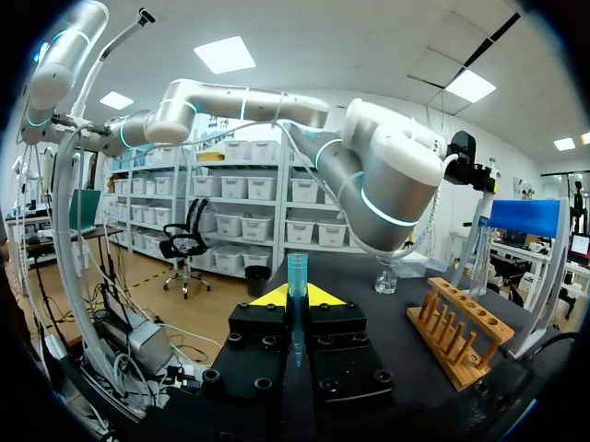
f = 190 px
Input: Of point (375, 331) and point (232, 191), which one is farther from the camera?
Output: point (232, 191)
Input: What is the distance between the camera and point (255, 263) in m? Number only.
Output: 2.06
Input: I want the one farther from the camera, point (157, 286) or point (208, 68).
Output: point (208, 68)
